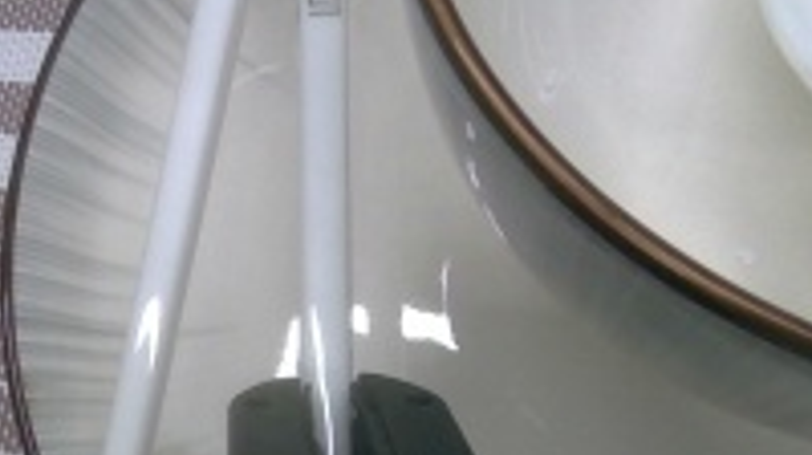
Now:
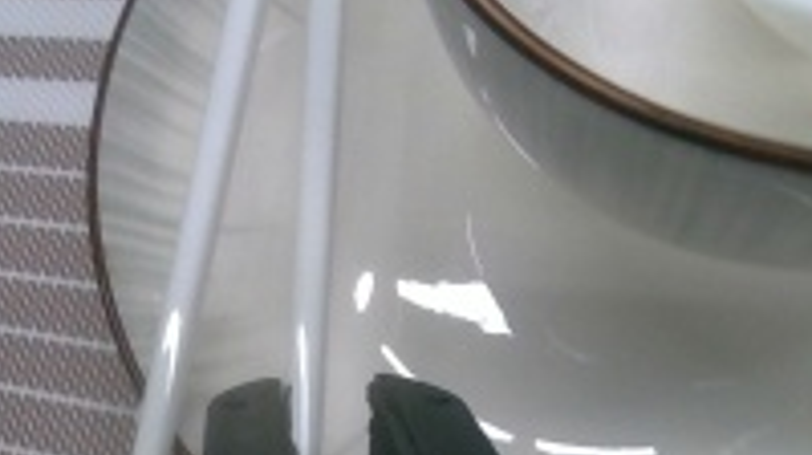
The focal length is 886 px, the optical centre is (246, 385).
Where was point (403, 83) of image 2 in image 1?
[382, 152]
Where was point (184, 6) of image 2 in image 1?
[118, 59]
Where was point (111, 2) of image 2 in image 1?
[32, 37]
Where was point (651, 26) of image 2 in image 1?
[682, 102]
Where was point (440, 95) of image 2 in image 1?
[425, 168]
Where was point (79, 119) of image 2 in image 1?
out of view
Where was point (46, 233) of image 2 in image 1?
out of view
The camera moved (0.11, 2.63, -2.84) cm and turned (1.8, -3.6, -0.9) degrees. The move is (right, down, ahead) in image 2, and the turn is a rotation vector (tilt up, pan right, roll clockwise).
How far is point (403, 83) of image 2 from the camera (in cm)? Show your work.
Match in image 1: (382, 152)
Lens distortion: small
Without the rotation = (382, 152) rotated by (-1.8, 3.6, 0.9) degrees = (442, 182)
Shift in y = 182 − 83 = 99 px
Pixels from centre = 182 − 385 = -203 px
Depth = (focal length × move down − pixels from centre × move ahead) ÷ shift = (886 × 2.63 − (-203) × (-2.84)) ÷ 99 = (2330.18 − 576.52) ÷ 99 = 1753.66 ÷ 99 = 17.7 cm
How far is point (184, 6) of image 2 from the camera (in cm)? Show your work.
Match in image 1: (118, 59)
Lens distortion: small
Without the rotation = (118, 59) rotated by (-1.8, 3.6, 0.9) degrees = (180, 91)
Shift in y = 91 − 6 = 85 px
Pixels from centre = 91 − 385 = -294 px
Depth = (focal length × move down − pixels from centre × move ahead) ÷ shift = (886 × 2.63 − (-294) × (-2.84)) ÷ 85 = (2330.18 − 834.96) ÷ 85 = 1495.22 ÷ 85 = 17.6 cm
